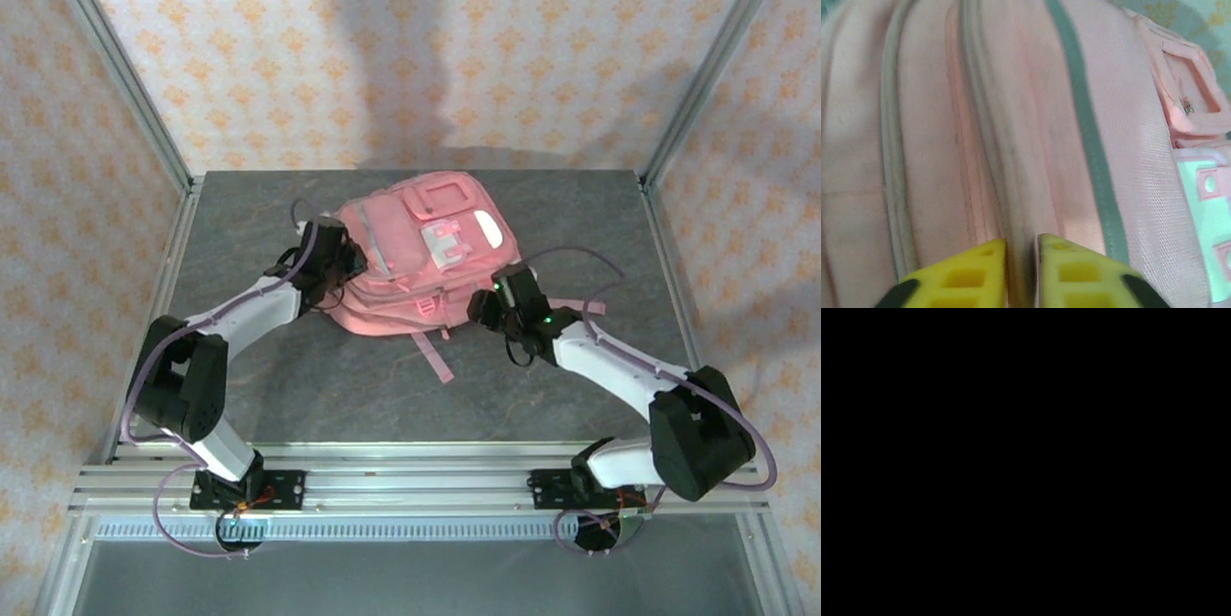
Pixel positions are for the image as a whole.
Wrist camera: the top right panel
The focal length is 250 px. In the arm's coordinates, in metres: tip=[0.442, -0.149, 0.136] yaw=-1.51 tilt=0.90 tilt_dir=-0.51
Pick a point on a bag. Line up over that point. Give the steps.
Bag: pixel (1014, 115)
Spot straight below the gripper: (1026, 248)
Offset right in the picture ≈ -0.004 m
Offset up in the picture ≈ 0.054 m
Picture right, in the arm's axes = (cos(yaw), sin(yaw)) = (cos(-1.51), sin(-1.51)) = (0.061, -0.998)
Picture up, in the arm's axes = (-sin(yaw), cos(yaw)) = (0.998, 0.061)
Move = offset right × picture right + offset up × picture up = -0.004 × (0.061, -0.998) + 0.054 × (0.998, 0.061) = (0.054, 0.007) m
Goal = tip + move = (0.442, -0.149) + (0.054, 0.007) = (0.496, -0.142) m
Distance to move = √(0.054² + 0.007²) = 0.054 m
Lined up already (within 0.02 m)? 0.054 ≥ 0.02, so no
